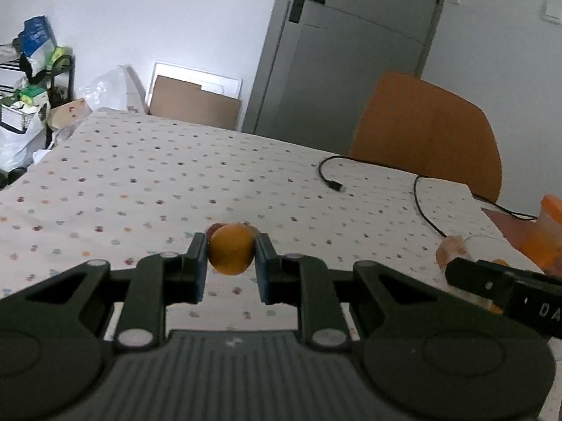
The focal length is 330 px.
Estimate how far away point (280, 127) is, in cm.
181.1
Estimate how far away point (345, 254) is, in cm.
32.6
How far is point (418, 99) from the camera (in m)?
0.723
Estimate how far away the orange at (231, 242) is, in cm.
15.5
